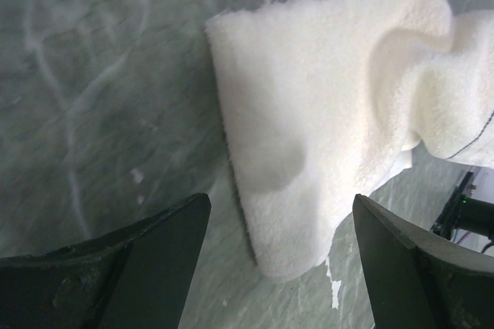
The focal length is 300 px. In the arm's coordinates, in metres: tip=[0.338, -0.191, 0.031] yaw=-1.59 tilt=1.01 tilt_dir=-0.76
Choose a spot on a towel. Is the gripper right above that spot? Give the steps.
Towel: at (354, 78)
Where the gripper would land: (263, 196)
Gap right in the picture ≈ 0.083 m
Gap up in the picture ≈ 0.066 m
Picture right, in the arm's axes = (cos(yaw), sin(yaw)) = (cos(-1.59), sin(-1.59)) = (-0.019, -1.000)
Picture up, in the arm's axes = (-sin(yaw), cos(yaw)) = (1.000, -0.019)
Move = gap right × picture right + gap up × picture up = 0.083 × (-0.019, -1.000) + 0.066 × (1.000, -0.019) = (0.064, -0.084) m
Target = tip + move = (0.338, -0.191) + (0.064, -0.084) = (0.402, -0.275) m
Distance to move = √(0.064² + (-0.084)²) = 0.106 m
Lined up (within 0.02 m)? 0.106 ≥ 0.02, so no
